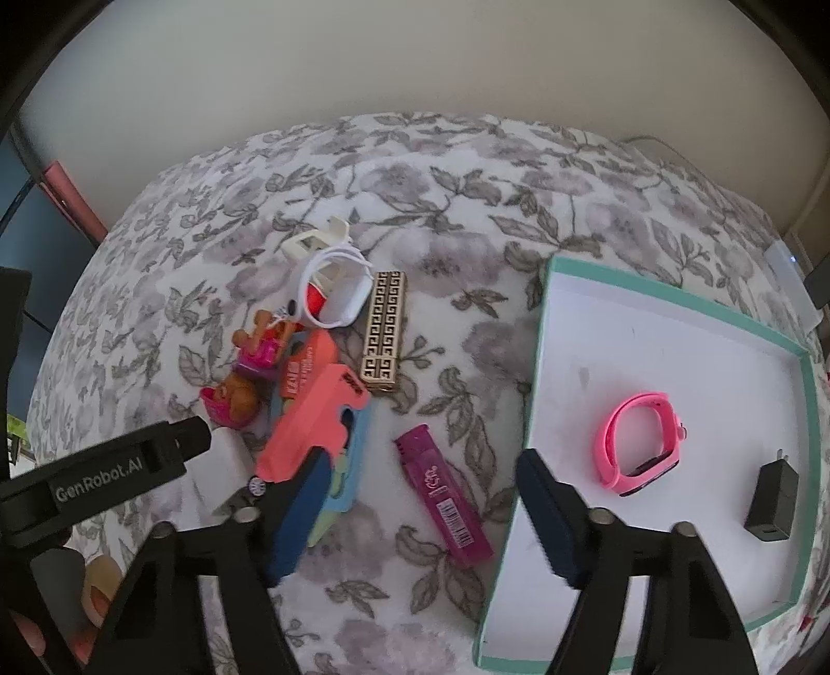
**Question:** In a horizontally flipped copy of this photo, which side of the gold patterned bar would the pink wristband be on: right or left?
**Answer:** left

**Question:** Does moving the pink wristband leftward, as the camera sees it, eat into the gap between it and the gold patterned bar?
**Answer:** yes

